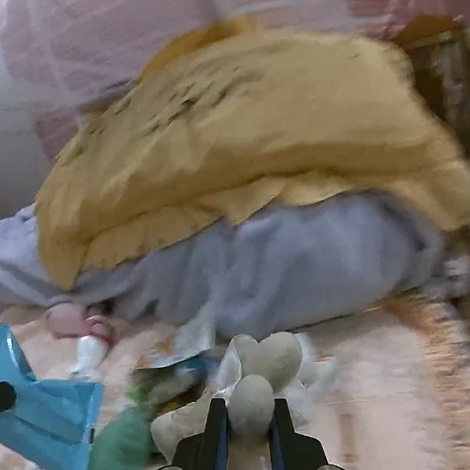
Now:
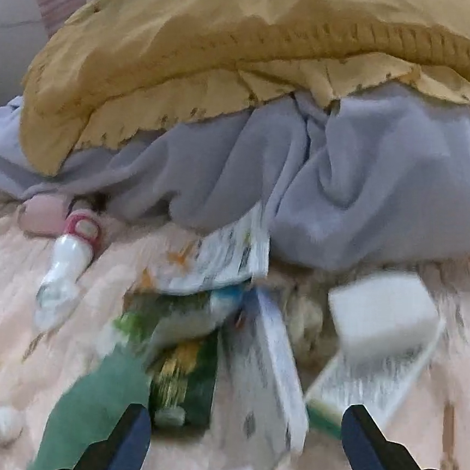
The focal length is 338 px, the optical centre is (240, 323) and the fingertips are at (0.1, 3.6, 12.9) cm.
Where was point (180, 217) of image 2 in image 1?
[164, 316]
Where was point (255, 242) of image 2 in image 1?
[206, 329]
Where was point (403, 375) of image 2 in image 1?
[302, 399]
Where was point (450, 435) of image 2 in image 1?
[349, 436]
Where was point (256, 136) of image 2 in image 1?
[200, 254]
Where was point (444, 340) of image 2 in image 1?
[343, 371]
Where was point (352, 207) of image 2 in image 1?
[257, 297]
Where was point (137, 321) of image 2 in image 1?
[141, 390]
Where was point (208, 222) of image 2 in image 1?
[181, 319]
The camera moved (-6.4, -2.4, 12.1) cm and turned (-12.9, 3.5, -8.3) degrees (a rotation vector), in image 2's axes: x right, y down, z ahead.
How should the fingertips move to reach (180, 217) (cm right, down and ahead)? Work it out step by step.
Same point in image 1: (164, 316)
Lens distortion: small
Corrected for the turn = (164, 316) rotated by (12.9, -3.5, 8.3) degrees = (147, 224)
Parallax in x = 147 - 180 = -33 px
Pixels from centre = 147 - 240 = -93 px
Depth = (focal length · move right - pixels from centre · move ahead) / parallax = (338 · (-6.4) - (-93) · 12.1) / (-33) = (-2163.2 - (-1125.3)) / (-33) = -1037.9 / (-33) = 31.5 cm
Right of the camera ≈ -5.9 cm
Down from the camera ≈ -10.4 cm
Offset = (right, down, depth) - fingertips = (-5.9, -10.4, 31.5) - (0.1, 3.6, 12.9) = (-6.0, -14.0, 18.6) cm
If I closed now, would that point be between the fingertips? no
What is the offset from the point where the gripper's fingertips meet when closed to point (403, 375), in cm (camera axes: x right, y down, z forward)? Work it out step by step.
Same point in image 1: (302, 399)
Lens distortion: too large to triangulate
Depth ≈ 17.8 cm
Right of the camera ≈ 9.5 cm
Down from the camera ≈ 3.0 cm
Offset = (right, down, depth) - fingertips = (9.5, 3.0, 17.8) - (0.1, 3.6, 12.9) = (9.4, -0.6, 4.9) cm
If I closed now, would that point be between the fingertips? no
